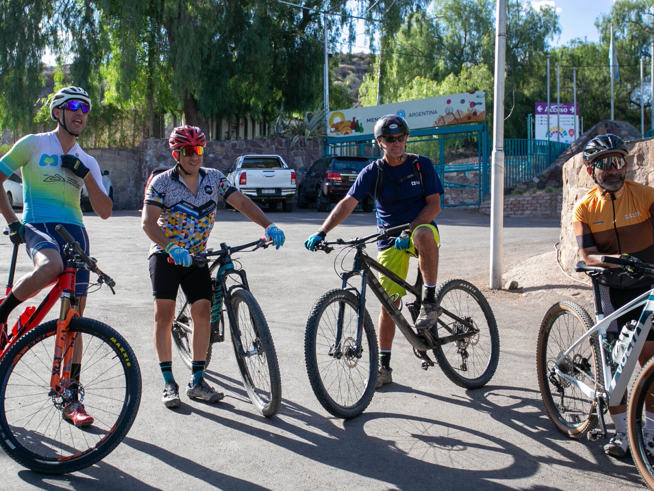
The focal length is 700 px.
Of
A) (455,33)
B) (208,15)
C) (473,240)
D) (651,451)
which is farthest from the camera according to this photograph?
(455,33)

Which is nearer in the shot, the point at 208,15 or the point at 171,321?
the point at 171,321

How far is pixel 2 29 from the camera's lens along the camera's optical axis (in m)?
25.5

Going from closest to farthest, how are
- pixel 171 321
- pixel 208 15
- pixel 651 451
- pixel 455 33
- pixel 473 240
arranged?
pixel 651 451, pixel 171 321, pixel 473 240, pixel 208 15, pixel 455 33

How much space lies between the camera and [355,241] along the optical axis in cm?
477

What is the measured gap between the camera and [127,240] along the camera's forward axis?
13.7 m

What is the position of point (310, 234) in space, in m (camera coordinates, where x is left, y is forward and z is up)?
(0.36, 15.44, 0.25)

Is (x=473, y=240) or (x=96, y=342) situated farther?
(x=473, y=240)

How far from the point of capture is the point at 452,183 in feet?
92.2

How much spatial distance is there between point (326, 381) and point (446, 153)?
51482 millimetres

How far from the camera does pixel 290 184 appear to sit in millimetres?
21885

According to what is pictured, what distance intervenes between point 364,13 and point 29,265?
2448 cm

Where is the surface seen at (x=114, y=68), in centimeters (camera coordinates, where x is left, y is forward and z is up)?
(790, 2565, 656)

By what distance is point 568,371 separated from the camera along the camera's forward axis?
14.5 feet

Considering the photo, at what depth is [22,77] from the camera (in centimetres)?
2617

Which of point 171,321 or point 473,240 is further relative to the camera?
point 473,240

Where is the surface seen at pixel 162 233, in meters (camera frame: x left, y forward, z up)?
(1.12, 4.72, 0.08)

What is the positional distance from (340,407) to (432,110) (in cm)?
2216

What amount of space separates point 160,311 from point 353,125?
77.3ft

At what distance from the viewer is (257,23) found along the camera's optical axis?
89.7ft

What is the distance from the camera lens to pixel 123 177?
2648 centimetres

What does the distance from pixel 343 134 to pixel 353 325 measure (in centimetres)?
2365

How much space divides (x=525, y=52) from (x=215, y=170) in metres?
50.5
